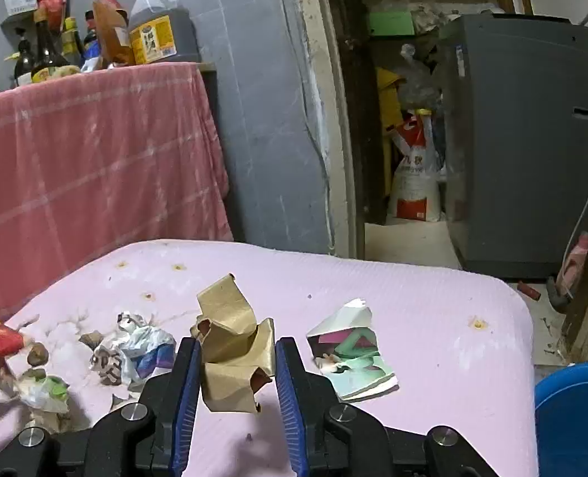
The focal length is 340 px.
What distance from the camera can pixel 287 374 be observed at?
3.83 inches

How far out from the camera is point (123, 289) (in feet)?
0.970

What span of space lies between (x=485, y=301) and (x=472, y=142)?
2.802 ft

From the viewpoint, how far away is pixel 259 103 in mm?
674

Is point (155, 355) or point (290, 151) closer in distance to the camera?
point (155, 355)

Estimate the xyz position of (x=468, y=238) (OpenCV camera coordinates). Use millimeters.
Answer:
(574, -7, 1019)

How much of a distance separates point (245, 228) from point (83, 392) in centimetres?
65.7

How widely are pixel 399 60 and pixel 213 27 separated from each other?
3.561ft

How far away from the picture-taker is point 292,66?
622 millimetres

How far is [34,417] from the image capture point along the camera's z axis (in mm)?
127

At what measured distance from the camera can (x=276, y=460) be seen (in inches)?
5.39

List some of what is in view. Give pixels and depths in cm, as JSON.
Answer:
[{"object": "soft pink cloth", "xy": [432, 311], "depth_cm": 22.9}, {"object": "flat folded paper", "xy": [353, 353], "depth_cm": 19.7}, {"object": "crumpled brown paper", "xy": [234, 350], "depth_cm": 12.3}]

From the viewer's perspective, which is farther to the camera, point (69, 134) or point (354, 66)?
point (354, 66)

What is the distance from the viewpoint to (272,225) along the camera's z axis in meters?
0.794

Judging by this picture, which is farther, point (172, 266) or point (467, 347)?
point (172, 266)

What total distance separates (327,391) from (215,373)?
0.045 metres

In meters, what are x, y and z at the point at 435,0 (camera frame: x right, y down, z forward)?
(0.813, -1.246, 1.376)

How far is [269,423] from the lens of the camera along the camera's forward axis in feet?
0.521
